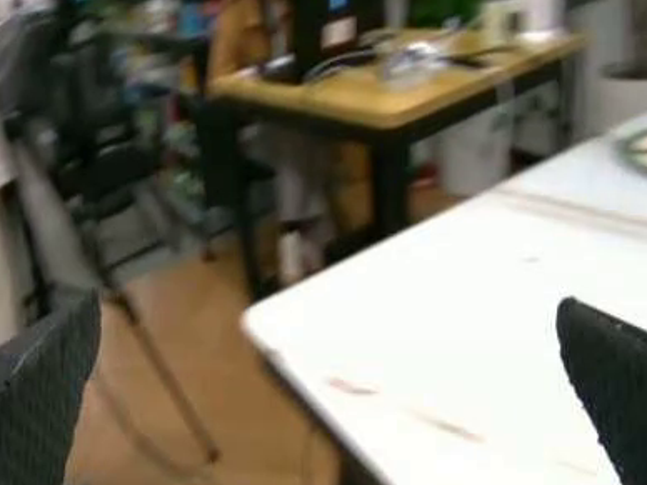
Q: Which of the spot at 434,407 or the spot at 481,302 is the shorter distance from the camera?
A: The spot at 434,407, it seems.
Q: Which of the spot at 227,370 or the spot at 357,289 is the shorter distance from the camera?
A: The spot at 357,289, it seems.
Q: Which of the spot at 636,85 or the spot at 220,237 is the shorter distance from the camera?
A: The spot at 636,85, it seems.
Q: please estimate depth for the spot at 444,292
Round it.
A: The depth is 61 cm.
